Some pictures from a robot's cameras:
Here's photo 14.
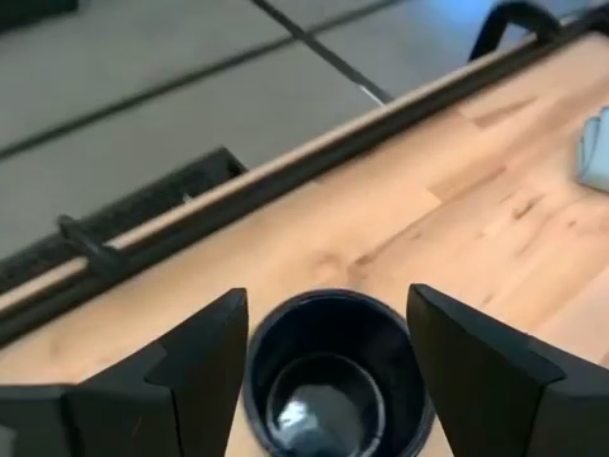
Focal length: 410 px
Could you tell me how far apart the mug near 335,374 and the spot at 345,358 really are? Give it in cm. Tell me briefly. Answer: Straight line: 1.5 centimeters.
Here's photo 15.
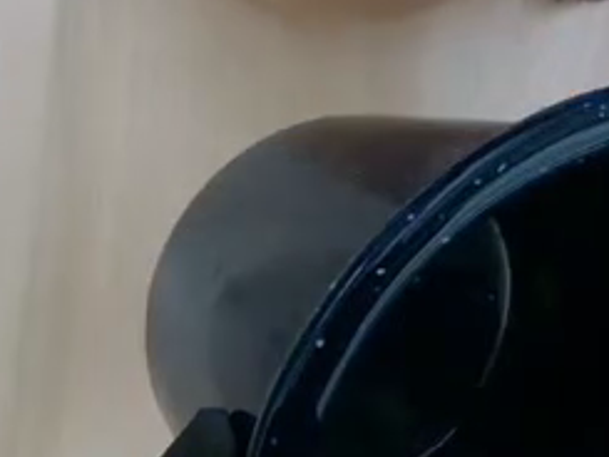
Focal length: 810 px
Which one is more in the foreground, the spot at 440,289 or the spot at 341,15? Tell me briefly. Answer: The spot at 440,289 is nearer the lens.
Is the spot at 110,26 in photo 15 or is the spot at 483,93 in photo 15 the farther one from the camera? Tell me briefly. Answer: Looks like the spot at 483,93 in photo 15.
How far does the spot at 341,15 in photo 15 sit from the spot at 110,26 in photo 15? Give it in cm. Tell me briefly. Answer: Straight line: 6.6 centimeters.
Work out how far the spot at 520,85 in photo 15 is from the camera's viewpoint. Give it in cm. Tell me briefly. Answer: Somewhere near 26.1 centimeters.
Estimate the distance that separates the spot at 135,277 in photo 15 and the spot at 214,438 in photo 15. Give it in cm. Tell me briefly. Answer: My estimate is 13.7 centimeters.
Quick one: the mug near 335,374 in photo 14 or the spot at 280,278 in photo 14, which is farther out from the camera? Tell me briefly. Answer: That's the spot at 280,278 in photo 14.
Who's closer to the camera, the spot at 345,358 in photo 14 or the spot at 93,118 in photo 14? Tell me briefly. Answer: The nearer one is the spot at 345,358 in photo 14.
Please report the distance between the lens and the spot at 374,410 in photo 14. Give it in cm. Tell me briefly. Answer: The depth is 28.5 centimeters.
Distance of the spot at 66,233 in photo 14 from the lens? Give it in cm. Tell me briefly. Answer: Maybe 32.5 centimeters.
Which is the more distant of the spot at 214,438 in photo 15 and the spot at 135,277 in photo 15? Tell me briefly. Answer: That's the spot at 135,277 in photo 15.
